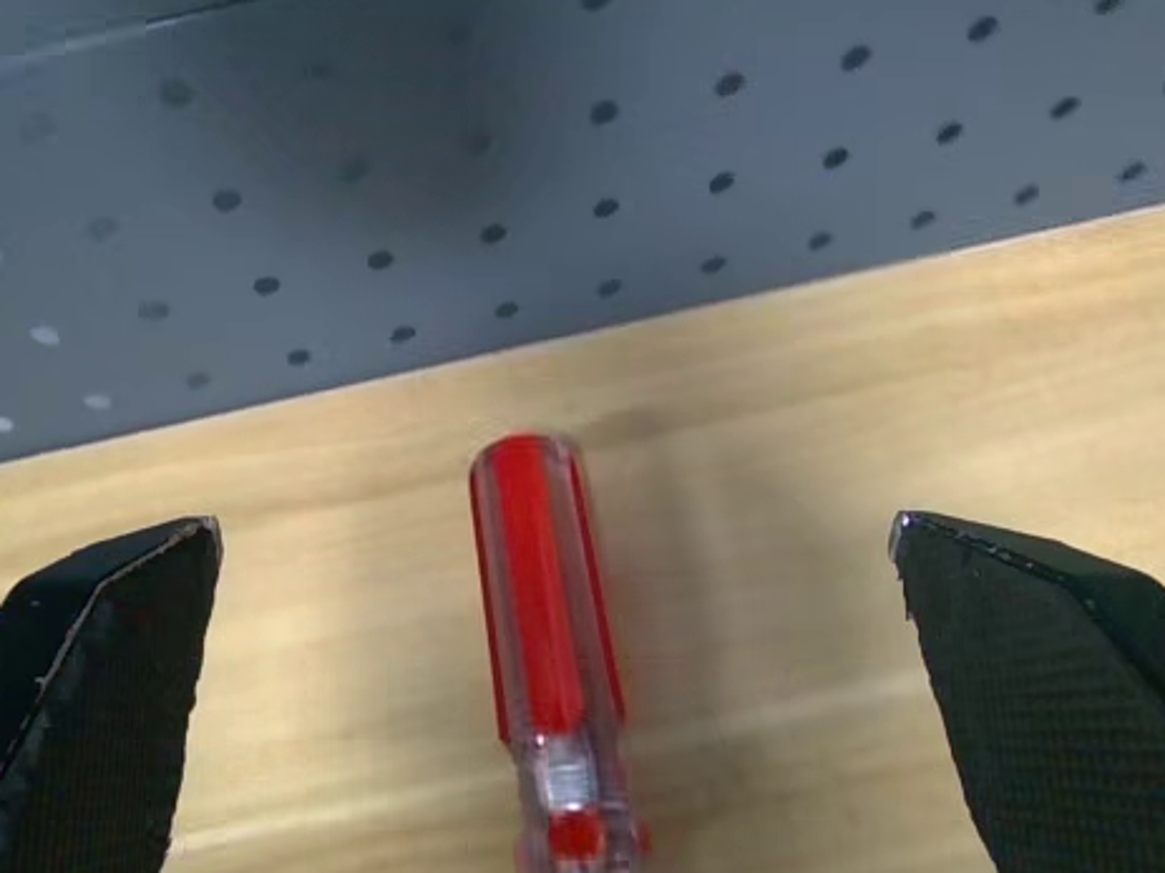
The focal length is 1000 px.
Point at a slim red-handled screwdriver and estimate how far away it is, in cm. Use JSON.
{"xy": [542, 612], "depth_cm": 17.8}
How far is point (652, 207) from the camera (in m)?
0.21
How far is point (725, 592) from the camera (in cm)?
20.3
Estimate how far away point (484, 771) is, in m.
0.19
